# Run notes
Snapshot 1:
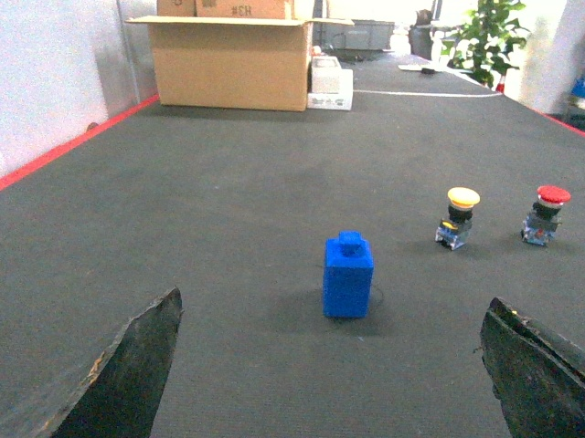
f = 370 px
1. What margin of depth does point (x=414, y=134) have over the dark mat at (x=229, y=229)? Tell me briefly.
Looks like 431 mm.
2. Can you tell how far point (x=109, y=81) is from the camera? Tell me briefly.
Approximately 1028 mm.
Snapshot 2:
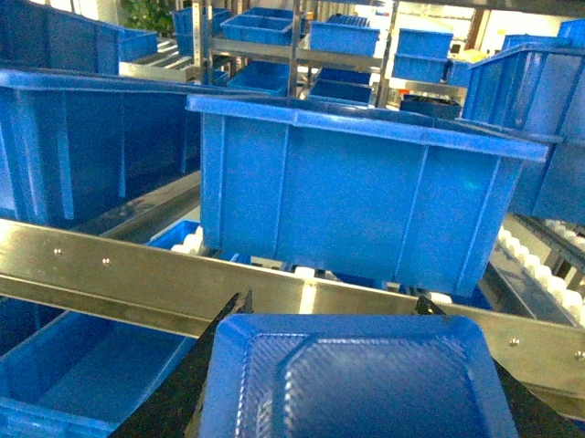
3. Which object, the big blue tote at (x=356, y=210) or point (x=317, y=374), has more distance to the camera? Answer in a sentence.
The big blue tote at (x=356, y=210) lies farther out.
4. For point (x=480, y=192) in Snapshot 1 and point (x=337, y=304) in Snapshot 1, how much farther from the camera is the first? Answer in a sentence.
Depth difference is 292 mm.
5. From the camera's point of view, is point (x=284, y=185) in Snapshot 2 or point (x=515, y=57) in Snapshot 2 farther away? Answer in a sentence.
The farther one is point (x=515, y=57) in Snapshot 2.
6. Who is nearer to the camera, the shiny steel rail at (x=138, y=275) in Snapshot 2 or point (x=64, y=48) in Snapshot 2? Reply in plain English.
The shiny steel rail at (x=138, y=275) in Snapshot 2, by the look of it.
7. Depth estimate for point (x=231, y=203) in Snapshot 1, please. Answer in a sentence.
I'd say 618 mm.
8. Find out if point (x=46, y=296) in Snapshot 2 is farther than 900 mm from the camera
no
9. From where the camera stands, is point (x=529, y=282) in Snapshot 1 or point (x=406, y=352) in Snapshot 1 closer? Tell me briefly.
Point (x=406, y=352) in Snapshot 1, it seems.
